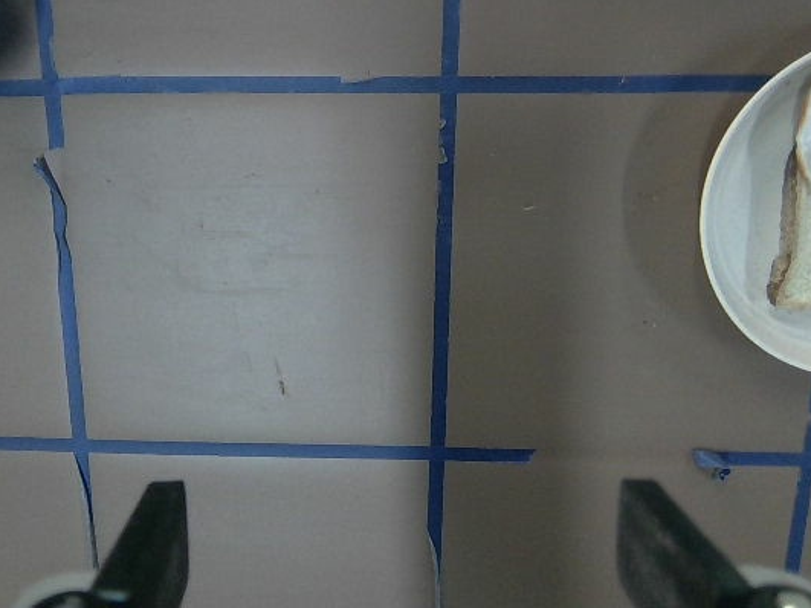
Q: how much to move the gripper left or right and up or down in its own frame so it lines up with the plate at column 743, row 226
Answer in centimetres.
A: Right: 22.5 cm; up: 3.8 cm.
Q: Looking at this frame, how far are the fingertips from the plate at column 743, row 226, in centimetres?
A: 35.4 cm.
